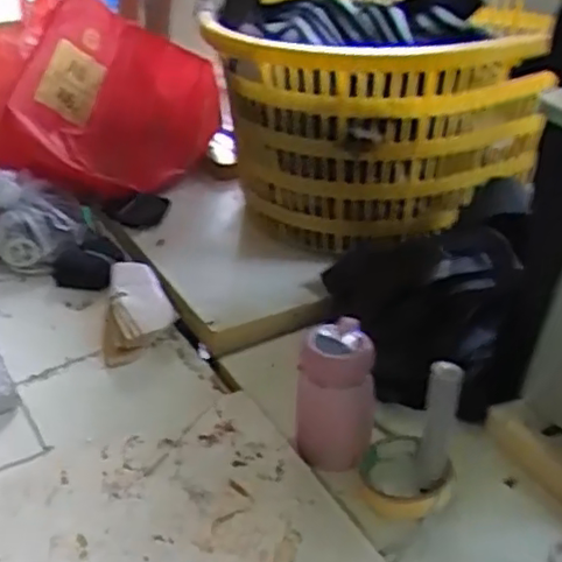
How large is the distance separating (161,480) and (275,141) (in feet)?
1.451

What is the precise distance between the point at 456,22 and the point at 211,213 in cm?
44.5

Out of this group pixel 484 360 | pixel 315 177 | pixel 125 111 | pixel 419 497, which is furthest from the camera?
pixel 125 111

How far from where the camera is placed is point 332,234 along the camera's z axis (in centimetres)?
98.2

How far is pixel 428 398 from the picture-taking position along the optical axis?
0.637m

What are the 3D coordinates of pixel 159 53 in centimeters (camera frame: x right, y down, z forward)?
(-20.3, -37.9, 123.4)

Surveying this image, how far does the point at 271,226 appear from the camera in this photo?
3.416ft

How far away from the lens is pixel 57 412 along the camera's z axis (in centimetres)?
83.3

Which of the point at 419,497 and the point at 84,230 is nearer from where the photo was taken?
the point at 419,497

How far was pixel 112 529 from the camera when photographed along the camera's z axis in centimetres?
63.6

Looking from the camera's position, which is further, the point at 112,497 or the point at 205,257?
the point at 205,257

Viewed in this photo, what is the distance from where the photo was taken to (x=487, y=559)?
616mm

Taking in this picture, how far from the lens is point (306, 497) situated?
667 mm

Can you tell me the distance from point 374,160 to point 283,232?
0.184m

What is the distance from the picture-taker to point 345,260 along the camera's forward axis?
962 mm

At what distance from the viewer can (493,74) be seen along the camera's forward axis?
2.794 feet

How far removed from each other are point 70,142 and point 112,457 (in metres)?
0.638

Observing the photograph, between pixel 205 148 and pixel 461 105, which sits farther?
pixel 205 148

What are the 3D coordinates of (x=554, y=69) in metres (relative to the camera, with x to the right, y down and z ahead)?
(0.310, -0.240, 0.870)

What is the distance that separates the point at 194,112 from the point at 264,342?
1.587 ft

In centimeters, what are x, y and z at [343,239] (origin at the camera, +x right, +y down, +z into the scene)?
(8.2, -5.4, 98.0)

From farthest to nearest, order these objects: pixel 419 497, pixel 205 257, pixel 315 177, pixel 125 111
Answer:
pixel 125 111 > pixel 205 257 > pixel 315 177 > pixel 419 497

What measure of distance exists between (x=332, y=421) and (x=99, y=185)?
637 millimetres
